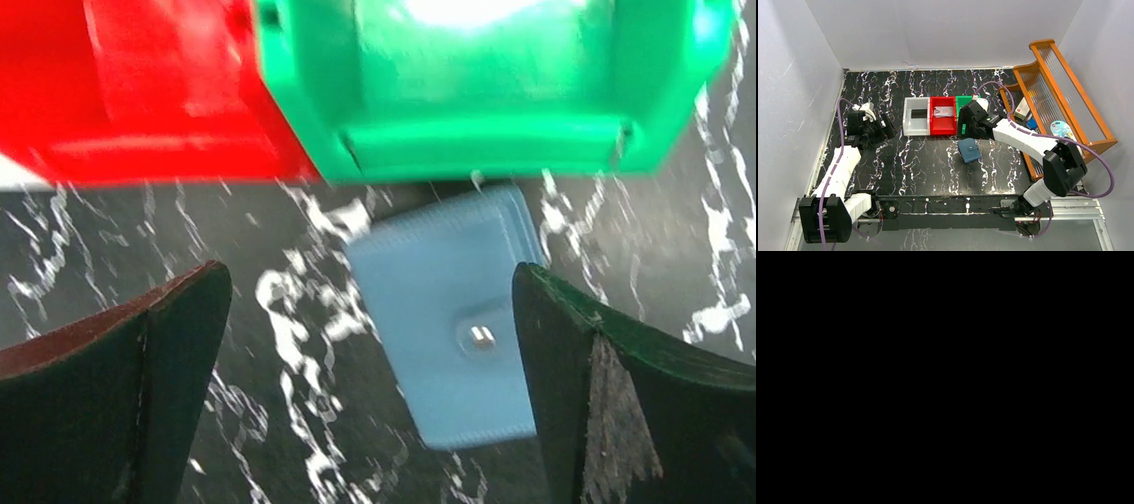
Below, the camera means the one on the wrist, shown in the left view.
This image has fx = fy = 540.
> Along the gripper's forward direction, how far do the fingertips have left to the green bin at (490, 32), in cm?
11
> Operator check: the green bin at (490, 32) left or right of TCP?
right
